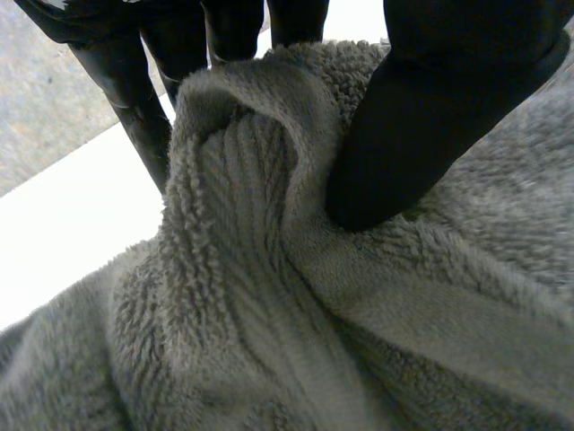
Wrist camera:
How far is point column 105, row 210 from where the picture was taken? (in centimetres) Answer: It's roughly 41.6 centimeters from the lens.
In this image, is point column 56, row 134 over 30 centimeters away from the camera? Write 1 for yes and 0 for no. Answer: 1
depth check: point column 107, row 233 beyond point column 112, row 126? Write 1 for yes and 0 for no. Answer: 0
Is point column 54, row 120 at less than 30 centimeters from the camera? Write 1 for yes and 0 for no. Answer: 0
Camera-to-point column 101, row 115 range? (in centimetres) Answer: Point column 101, row 115 sits about 57.4 centimeters away.
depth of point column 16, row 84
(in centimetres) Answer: It's 50.6 centimeters away.
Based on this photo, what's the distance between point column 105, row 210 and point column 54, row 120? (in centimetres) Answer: It's about 24.2 centimeters.
